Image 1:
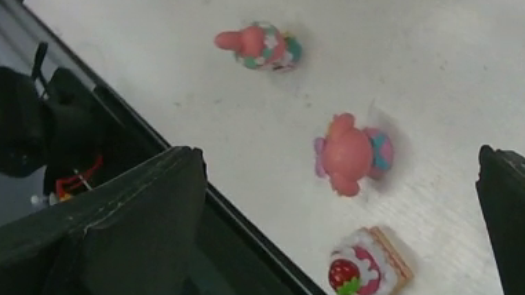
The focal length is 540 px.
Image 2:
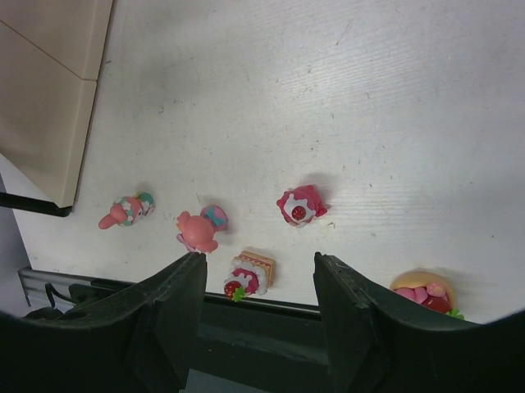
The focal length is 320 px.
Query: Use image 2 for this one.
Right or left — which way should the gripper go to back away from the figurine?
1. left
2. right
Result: 2
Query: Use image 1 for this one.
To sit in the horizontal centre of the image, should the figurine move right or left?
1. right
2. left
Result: 2
